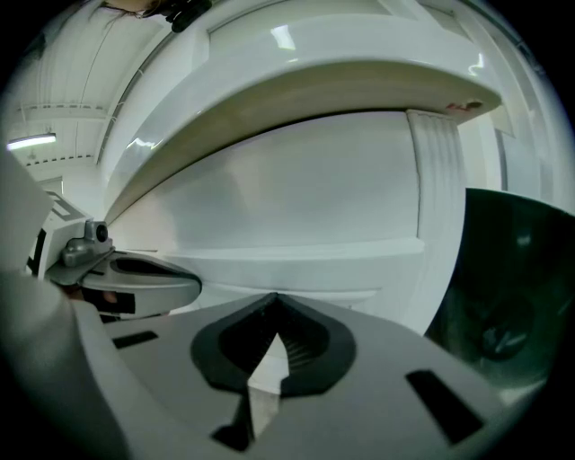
Input: How far is pixel column 409, row 253 from me, looking through this camera (centimetres)? Just the number.
Output: 7.8
Input: What's the distance from my viewpoint to pixel column 210, row 166 (centimetres)? Just the number.
Output: 10.4
Input: Pixel column 210, row 166 from pixel column 336, row 183, distance (centimetres)? Just the number.
Output: 10.4
Input: What's the distance from my viewpoint to pixel column 272, row 287 (centimetres)? Just the number.
Output: 11.5
Input: Give me the direct distance from pixel column 272, row 287 to pixel column 382, row 278. Answer in centimetres. Just the number.
Output: 9.2
